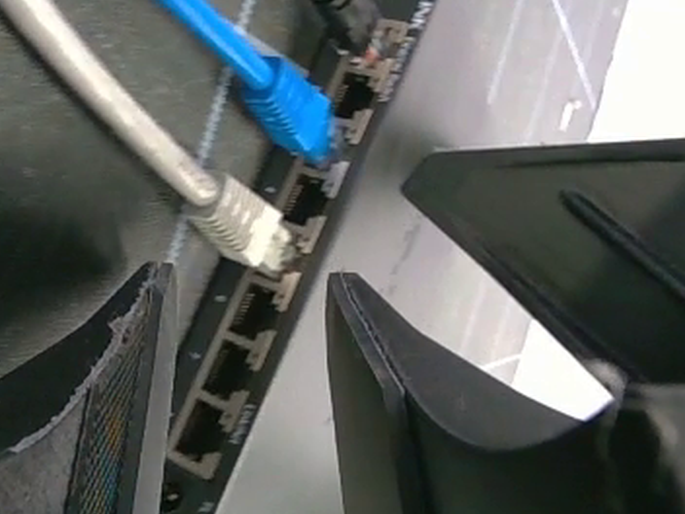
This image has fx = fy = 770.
Question: I want to know how far the surface at (606,312) is from the camera. No need to be exact. Reply in plain English.
Answer: The distance between the camera and the surface at (606,312) comes out to 17 centimetres.

Question: If you measured from the camera, would the surface at (506,119) or the surface at (43,423) be closer? Reply in plain English.
Answer: Between the surface at (43,423) and the surface at (506,119), the nearer to the camera turns out to be the surface at (43,423).

Question: Depth of the surface at (218,47) from the viewer? No need to be exact. Reply in plain English.
Answer: Judging by eye, the surface at (218,47) is 14 centimetres from the camera.

